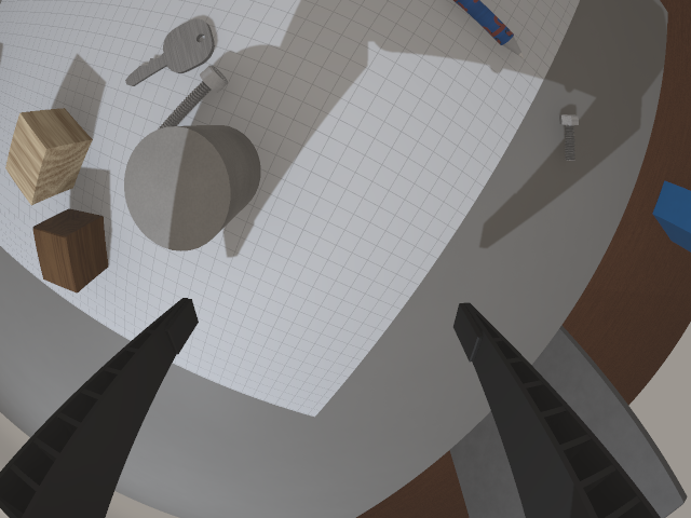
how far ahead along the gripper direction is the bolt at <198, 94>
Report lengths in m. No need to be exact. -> Roughly 0.02 m.
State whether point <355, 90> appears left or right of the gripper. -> Right, I think.
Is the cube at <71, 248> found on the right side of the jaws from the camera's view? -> no
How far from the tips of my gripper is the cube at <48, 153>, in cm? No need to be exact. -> roughly 14 cm
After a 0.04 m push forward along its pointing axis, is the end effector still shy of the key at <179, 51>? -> no
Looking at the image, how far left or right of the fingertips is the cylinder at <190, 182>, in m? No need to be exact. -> Maybe 0.04 m left.
